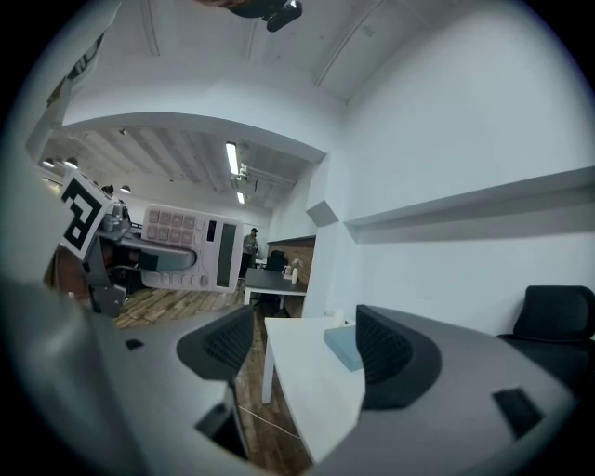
- How big is the depth gap between pixel (253, 276) and pixel (408, 186) (metres)? Reply in plain English.
- From the viewpoint, pixel (253, 276) is farther than pixel (408, 186) by approximately 1.31 m.
- What's the depth of pixel (313, 180) in this frame (metres)? Reply in plain English.
- Pixel (313, 180) appears at a camera distance of 1.41 m.
- Tell me the distance from the viewpoint to pixel (262, 232). [metres] Reply in plain English.
- From the lens, pixel (262, 232) is about 5.41 m away.
- Is distance camera to pixel (401, 122) smaller than 0.26 m? Return a boolean.
- False
- Ranking pixel (262, 300) and pixel (289, 204) by distance from the camera, which comes out farther? Reply in plain English.
- Depth comparison of pixel (262, 300) and pixel (289, 204): the farther is pixel (289, 204).
